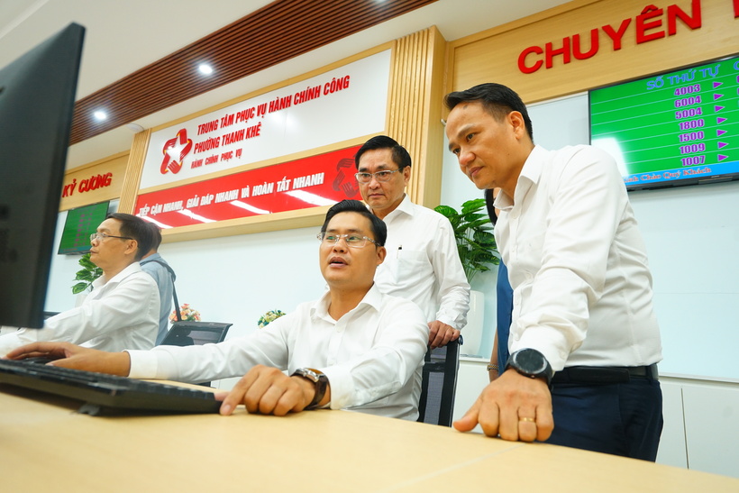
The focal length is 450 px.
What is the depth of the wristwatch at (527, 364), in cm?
59.3
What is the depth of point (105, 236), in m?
1.599
